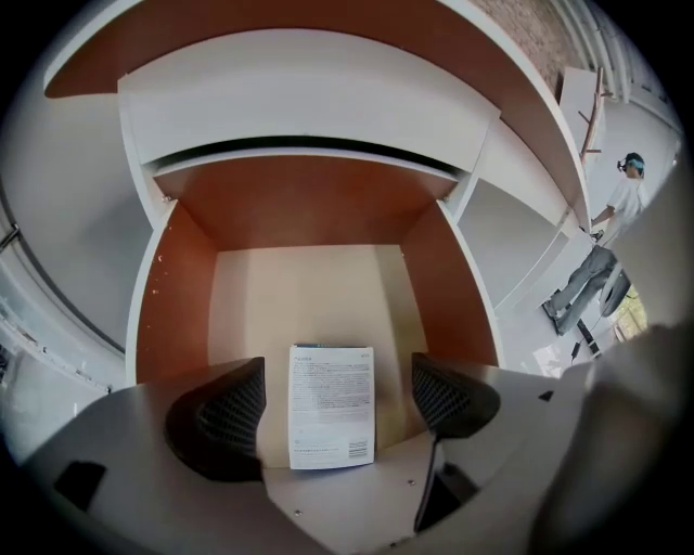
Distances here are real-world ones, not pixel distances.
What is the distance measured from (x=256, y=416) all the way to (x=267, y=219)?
166 mm

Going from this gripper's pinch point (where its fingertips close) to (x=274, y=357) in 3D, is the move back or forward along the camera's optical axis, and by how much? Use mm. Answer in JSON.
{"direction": "forward", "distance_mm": 50}

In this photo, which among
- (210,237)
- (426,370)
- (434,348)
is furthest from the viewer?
(434,348)

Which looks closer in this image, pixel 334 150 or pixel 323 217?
pixel 334 150

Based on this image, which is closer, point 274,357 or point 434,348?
point 274,357

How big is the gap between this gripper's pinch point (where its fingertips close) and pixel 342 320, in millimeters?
78

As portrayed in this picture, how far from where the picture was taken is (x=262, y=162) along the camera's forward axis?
0.319 feet

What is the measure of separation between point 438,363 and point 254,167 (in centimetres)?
16.8

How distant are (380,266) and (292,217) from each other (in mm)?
128

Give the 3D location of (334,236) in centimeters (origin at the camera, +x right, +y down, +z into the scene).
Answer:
(-1.4, -5.2, 20.3)

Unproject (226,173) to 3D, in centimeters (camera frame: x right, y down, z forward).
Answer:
(-9.2, -8.0, 9.7)

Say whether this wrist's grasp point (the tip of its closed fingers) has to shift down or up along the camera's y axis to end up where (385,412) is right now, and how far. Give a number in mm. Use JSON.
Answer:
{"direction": "down", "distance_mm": 105}

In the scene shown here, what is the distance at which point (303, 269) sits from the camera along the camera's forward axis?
201 millimetres

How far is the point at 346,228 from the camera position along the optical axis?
191 mm

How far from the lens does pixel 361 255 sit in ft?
0.729

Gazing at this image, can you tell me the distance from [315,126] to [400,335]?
22.1cm

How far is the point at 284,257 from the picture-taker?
20.2 centimetres

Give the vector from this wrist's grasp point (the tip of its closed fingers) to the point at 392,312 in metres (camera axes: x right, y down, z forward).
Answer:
(0.051, -0.009, 0.091)

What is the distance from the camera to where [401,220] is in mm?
191

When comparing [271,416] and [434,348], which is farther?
[434,348]

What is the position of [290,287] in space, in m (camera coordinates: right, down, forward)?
(-0.067, 0.012, 0.190)

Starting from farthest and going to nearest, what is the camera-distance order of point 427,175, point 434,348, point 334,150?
point 434,348
point 427,175
point 334,150

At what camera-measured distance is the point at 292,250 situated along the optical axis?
0.206m

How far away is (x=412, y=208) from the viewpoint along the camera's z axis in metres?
0.172

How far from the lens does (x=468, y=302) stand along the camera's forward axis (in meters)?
0.136

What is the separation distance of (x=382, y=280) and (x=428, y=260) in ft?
0.212

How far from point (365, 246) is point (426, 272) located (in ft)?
0.293
